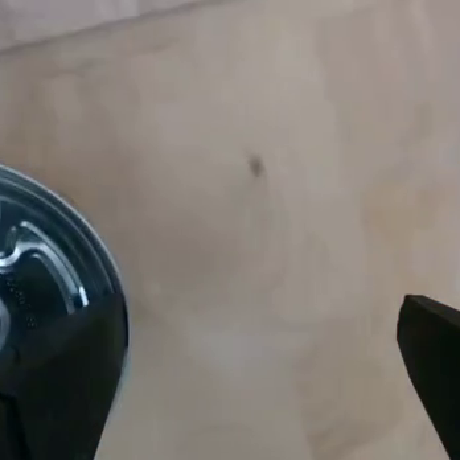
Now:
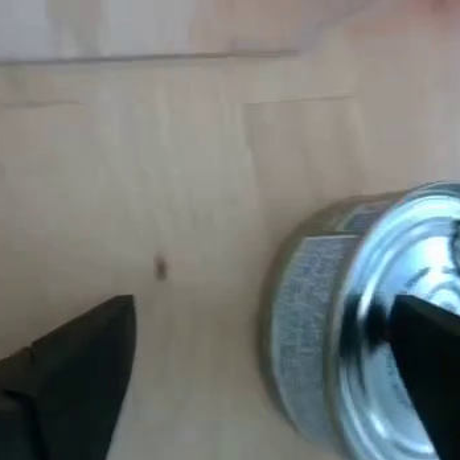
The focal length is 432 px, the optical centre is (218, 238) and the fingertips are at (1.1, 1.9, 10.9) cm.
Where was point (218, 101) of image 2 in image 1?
[293, 20]
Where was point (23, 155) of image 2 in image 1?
[148, 91]
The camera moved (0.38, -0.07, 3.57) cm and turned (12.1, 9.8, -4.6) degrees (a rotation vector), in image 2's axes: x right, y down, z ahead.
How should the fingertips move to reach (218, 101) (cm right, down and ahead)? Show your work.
Same point in image 1: (293, 20)
Lens distortion: small
With the camera's turn undone = (293, 20) rotated by (-12.1, -9.8, 4.6) degrees = (228, 131)
Shift in y = 131 - 101 = 30 px
Pixels from centre = 131 - 238 = -107 px
Depth = (focal length × move down - pixels from centre × move ahead) / shift = (432 × (-0.07) - (-107) × 3.57) / 30 = (-30.24 - (-381.99)) / 30 = 351.75 / 30 = 11.7 cm
Right of the camera = (x - centre x) × depth / focal length = (218 - 218) × 11.7 / 432 = 0.0 cm
Down from the camera = (y - centre y) × depth / focal length = (101 - 238) × 11.7 / 432 = -3.7 cm
From the fingertips = (right, down, depth) - fingertips = (0.0, -3.7, 11.7) - (1.1, 1.9, 10.9) = (-1.1, -5.6, 0.8) cm
Between the fingers? no
